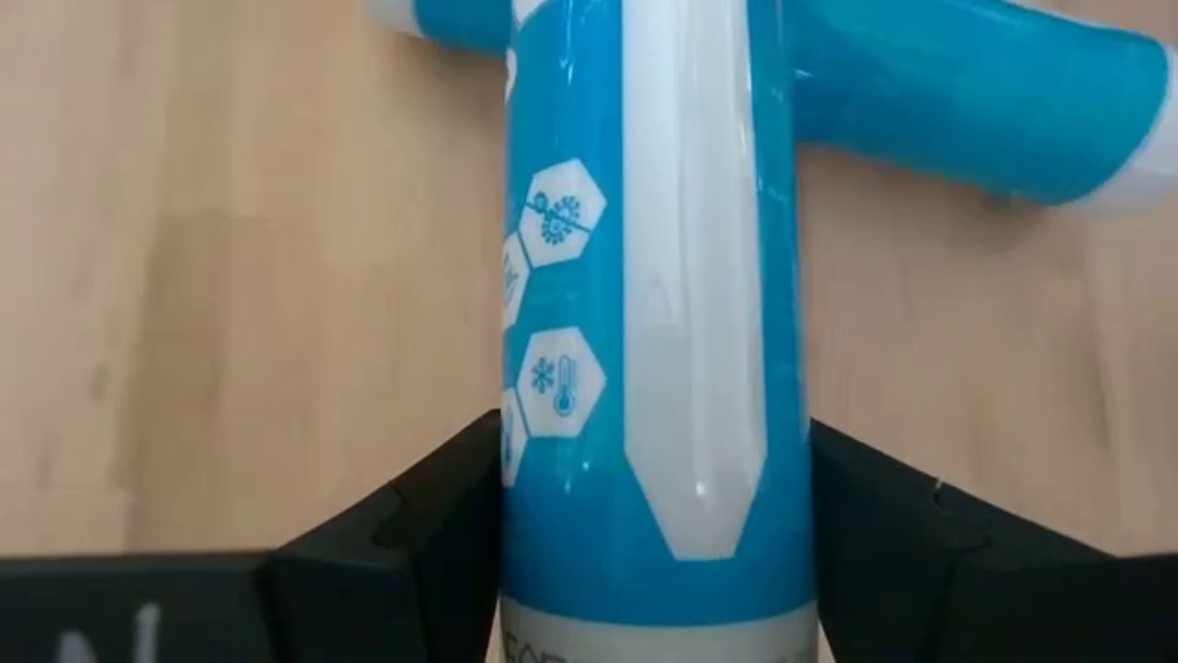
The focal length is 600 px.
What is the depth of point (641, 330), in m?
0.075
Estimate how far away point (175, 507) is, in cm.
15.1
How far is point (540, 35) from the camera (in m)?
0.087
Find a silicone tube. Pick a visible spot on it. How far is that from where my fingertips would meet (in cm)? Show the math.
Where the fingertips would meet: pixel (649, 441), depth ≈ 11.0 cm
Silicone tube: pixel (659, 535), depth ≈ 7.1 cm
Ahead = object depth - fingertip depth = 7.1 - 11.0 = -3.9 cm
Right of the fingertips ≈ -0.2 cm
Down from the fingertips ≈ 0.4 cm
Straight-line distance = sqrt(ahead^2 + right^2 + down^2) = sqrt((-3.9)^2 + (-0.2)^2 + 0.4^2) = 3.9 cm
